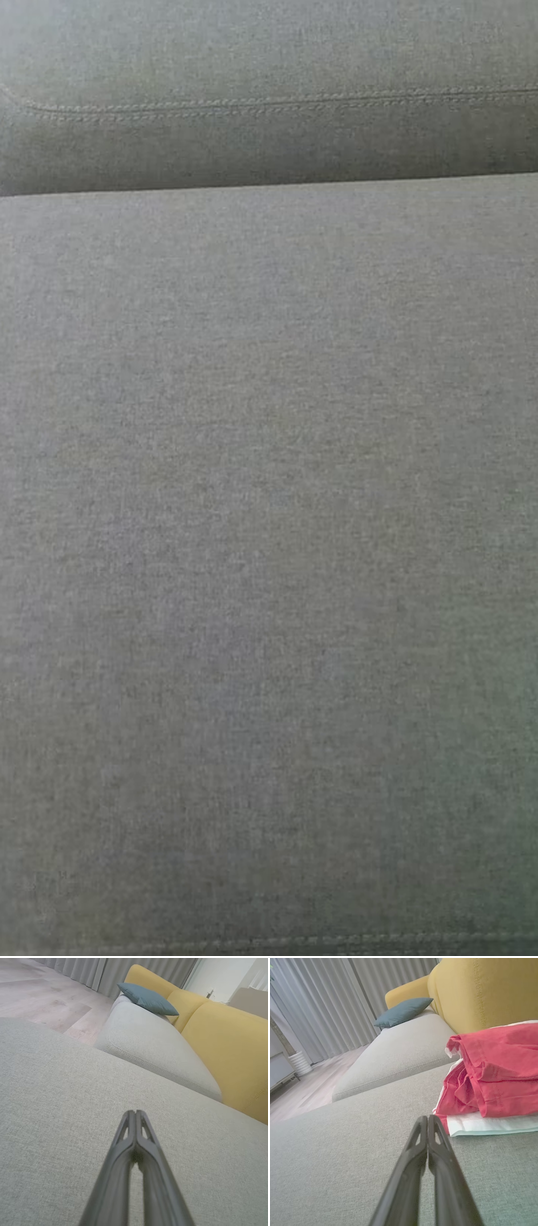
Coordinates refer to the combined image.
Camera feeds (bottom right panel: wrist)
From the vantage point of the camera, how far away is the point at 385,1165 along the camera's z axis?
0.220 metres

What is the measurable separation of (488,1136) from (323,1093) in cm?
205.5

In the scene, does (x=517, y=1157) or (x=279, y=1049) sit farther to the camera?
(x=279, y=1049)

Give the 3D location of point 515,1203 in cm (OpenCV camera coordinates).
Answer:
(9.1, 9.2, 13.2)

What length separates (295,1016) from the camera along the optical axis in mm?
3841

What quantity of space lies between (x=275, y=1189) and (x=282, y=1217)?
2.54 inches

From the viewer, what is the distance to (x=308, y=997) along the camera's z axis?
11.998ft

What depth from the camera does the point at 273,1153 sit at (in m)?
0.370

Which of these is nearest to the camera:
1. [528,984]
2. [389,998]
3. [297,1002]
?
[528,984]

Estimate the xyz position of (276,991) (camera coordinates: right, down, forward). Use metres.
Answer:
(-2.304, -1.816, 3.660)

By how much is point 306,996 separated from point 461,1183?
14.395 ft

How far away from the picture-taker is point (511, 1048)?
19.0cm

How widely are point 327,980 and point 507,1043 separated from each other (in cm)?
406.4

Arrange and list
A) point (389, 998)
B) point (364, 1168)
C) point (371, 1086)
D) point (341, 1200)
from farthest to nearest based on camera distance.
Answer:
point (389, 998)
point (371, 1086)
point (364, 1168)
point (341, 1200)

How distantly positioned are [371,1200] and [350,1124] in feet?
0.563

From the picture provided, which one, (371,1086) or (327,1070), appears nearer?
(371,1086)

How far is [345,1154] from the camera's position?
0.268m

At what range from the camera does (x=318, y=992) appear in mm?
3609

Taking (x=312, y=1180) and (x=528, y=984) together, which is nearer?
(x=312, y=1180)

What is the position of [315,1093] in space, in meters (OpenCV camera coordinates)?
(-0.970, 0.024, 2.151)

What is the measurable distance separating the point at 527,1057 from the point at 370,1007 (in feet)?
12.693

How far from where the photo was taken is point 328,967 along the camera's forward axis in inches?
134.24

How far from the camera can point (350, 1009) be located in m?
3.696
